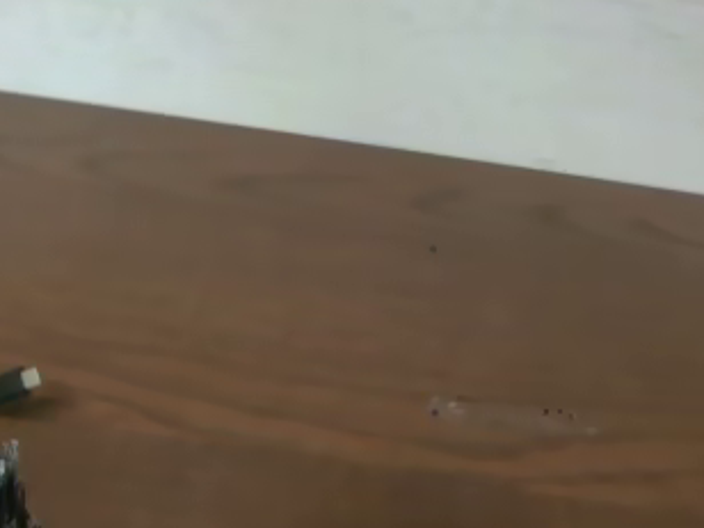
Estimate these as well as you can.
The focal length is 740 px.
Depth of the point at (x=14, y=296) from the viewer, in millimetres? 394 mm
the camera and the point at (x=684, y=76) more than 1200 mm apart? no
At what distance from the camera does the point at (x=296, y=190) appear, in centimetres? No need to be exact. 53 cm
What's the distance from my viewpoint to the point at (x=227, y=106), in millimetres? 609 mm
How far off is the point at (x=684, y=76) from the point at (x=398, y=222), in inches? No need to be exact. 10 in
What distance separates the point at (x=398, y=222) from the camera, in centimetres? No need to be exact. 51 cm
